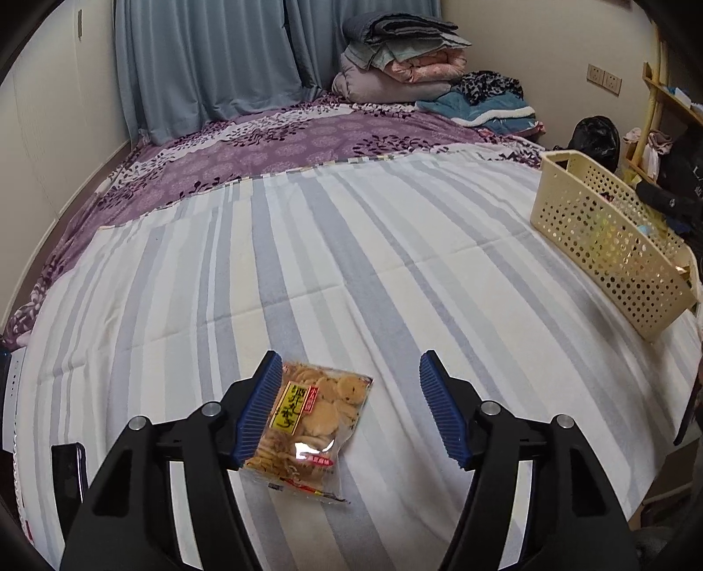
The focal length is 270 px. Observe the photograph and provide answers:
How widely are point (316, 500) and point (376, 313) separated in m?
0.160

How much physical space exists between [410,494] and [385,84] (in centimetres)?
144.5

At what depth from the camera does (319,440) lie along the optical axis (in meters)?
0.139

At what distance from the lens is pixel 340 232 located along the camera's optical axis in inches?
12.53

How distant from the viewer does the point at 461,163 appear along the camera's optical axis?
0.504 m

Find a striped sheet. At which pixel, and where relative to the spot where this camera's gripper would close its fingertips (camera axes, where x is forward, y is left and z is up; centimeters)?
[352, 246], offset (16.8, -0.4, 8.1)

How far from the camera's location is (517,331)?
0.210 metres

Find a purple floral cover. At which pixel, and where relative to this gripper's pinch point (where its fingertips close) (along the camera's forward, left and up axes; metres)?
(286, 140), offset (0.659, 0.207, 0.524)

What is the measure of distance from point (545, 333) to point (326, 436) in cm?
21.4

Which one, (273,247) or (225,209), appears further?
(225,209)

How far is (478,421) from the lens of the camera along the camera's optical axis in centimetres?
6.8

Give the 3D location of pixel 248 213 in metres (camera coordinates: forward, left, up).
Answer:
(0.380, 0.151, 0.113)

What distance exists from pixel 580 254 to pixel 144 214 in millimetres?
888

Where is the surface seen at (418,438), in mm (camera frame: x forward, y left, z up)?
(162, -48, -104)

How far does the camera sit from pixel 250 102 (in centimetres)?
110.2

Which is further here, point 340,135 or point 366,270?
point 340,135

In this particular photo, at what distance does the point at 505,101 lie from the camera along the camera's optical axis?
89.0cm

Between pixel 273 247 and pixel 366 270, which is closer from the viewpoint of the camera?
pixel 366 270

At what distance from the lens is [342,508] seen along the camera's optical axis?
13.2 centimetres
